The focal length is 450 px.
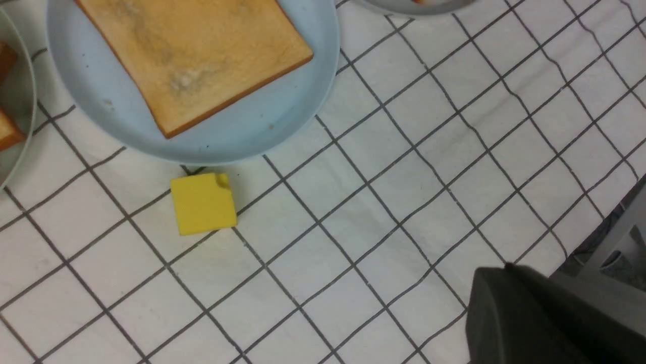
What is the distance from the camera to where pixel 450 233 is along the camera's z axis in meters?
0.351

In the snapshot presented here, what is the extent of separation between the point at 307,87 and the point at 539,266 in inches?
9.10

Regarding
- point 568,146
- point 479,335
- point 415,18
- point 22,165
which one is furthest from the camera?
point 568,146

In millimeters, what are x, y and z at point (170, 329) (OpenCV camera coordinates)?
(-102, 93, 300)

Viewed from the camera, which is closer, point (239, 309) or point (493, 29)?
point (239, 309)

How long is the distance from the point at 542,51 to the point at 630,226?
259mm

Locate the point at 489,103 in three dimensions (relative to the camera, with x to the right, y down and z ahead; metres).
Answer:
(0.133, -0.068, 0.370)

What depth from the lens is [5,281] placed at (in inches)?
11.11

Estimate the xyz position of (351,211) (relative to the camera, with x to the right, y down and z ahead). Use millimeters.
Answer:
(19, 18, 336)

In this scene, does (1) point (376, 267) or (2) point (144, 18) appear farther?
(1) point (376, 267)

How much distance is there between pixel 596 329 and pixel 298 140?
0.260 m

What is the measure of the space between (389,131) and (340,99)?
45 mm

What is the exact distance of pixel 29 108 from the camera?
0.947 ft

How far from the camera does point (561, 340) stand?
87 mm

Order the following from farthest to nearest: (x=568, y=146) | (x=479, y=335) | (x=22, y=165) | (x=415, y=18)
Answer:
(x=568, y=146) → (x=415, y=18) → (x=22, y=165) → (x=479, y=335)

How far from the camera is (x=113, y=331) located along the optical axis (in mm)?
293

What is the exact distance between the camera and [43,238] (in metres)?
0.289

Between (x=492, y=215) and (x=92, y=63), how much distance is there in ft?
1.016

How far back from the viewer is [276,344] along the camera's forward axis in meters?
0.314

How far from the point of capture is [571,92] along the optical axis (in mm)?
388

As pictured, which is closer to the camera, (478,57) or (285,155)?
(285,155)

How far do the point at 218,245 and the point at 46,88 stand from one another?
150 mm

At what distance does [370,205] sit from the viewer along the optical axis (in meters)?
0.339
